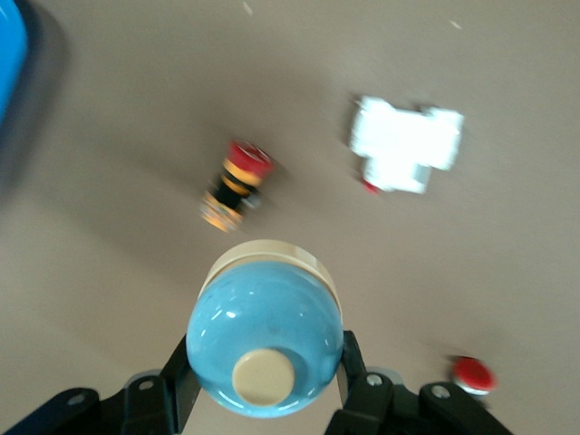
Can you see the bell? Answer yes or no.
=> Yes
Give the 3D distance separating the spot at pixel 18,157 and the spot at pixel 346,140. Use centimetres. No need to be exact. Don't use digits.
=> Thirty-three centimetres
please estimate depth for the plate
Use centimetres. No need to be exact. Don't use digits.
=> Not visible
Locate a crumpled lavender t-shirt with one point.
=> Crumpled lavender t-shirt not visible
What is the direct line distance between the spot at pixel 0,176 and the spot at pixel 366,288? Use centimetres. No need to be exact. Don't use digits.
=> Forty centimetres
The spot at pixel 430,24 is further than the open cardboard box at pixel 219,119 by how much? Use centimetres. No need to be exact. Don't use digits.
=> Not in frame
